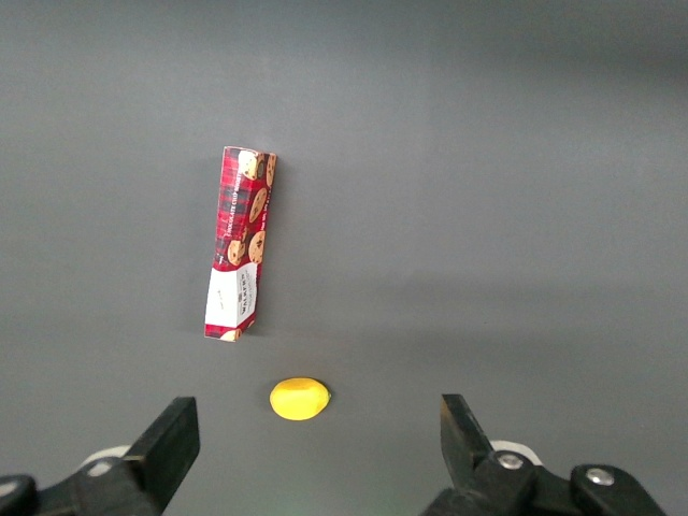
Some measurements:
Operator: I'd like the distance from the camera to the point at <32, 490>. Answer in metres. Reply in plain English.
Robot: Estimated at 0.093m.
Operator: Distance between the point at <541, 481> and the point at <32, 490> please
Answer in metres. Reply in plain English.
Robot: Around 0.116m, point to point.
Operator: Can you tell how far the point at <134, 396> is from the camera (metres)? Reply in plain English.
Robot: The point at <134, 396> sits about 0.603m away.
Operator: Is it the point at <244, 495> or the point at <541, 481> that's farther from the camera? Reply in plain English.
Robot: The farther one is the point at <244, 495>.
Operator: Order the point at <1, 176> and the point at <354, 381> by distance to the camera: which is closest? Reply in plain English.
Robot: The point at <1, 176>, by the look of it.
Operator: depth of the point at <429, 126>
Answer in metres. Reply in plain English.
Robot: The camera is 0.531m from the point at <429, 126>.
